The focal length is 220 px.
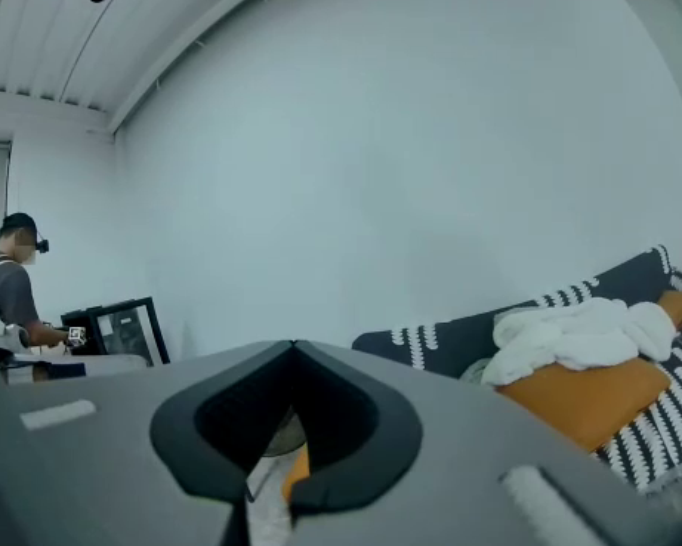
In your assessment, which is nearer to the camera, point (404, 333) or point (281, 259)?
point (404, 333)

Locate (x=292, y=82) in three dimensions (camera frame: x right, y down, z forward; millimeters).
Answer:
(-203, -929, 834)

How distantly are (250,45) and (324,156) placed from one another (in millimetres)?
933

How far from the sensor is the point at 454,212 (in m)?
0.79

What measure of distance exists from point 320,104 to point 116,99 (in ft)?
7.56

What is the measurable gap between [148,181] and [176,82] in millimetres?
850

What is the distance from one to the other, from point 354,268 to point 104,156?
8.464 feet

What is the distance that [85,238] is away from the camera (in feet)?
3.80

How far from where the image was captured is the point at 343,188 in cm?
88.9

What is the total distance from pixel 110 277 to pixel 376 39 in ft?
8.58

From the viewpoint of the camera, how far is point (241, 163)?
99.9cm

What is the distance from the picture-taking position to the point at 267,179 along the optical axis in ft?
3.21

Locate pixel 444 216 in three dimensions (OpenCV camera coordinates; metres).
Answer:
(0.392, -0.197, 0.808)

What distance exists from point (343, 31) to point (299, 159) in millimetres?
693

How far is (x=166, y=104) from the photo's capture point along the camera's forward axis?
3.562 ft

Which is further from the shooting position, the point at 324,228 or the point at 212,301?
the point at 212,301

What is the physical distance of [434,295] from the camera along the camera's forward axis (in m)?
0.87

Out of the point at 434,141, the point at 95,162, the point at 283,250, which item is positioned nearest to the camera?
the point at 434,141

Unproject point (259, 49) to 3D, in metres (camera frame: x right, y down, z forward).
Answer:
(-0.406, -1.258, 0.824)

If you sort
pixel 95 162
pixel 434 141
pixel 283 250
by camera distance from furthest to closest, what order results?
pixel 95 162
pixel 283 250
pixel 434 141

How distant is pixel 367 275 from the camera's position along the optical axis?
93.5 centimetres

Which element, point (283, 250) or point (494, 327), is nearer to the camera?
point (494, 327)

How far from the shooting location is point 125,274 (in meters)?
1.50
